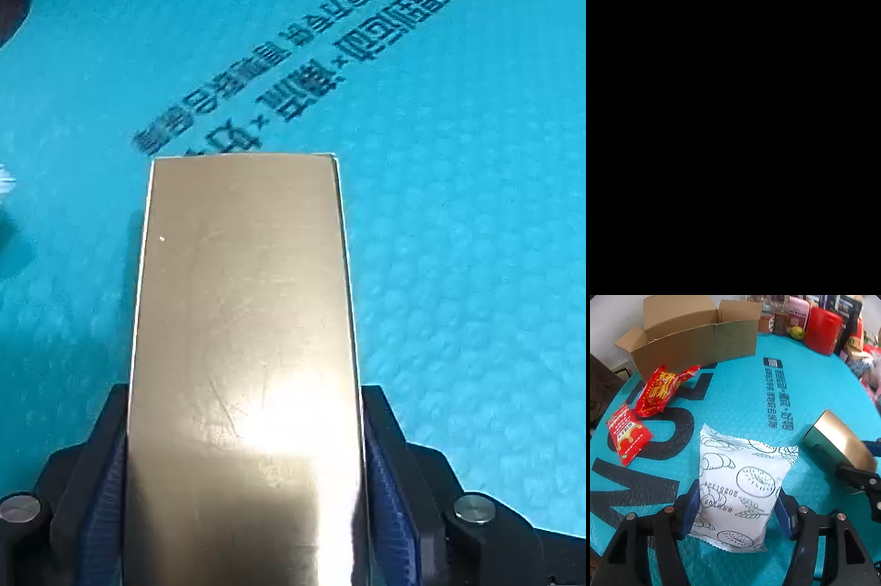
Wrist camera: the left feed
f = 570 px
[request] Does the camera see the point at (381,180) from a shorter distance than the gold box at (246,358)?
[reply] No
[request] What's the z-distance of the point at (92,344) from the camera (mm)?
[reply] Approx. 148 millimeters
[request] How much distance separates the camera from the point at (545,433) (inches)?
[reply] Approx. 5.3 inches
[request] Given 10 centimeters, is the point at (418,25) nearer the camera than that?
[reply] No
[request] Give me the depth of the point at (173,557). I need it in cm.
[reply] Approx. 8.7 centimeters
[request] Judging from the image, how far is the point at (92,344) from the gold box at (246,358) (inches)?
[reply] Approx. 2.6 inches
